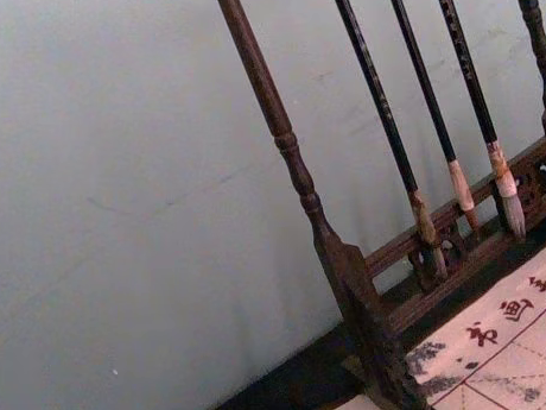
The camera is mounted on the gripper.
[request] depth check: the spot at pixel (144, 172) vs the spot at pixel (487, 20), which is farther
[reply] the spot at pixel (487, 20)
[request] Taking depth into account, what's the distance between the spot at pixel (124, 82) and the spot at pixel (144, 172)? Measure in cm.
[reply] approx. 6.5 cm
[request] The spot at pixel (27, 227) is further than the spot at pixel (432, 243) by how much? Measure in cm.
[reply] approx. 5.1 cm
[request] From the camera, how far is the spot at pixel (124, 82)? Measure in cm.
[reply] approx. 31.9 cm
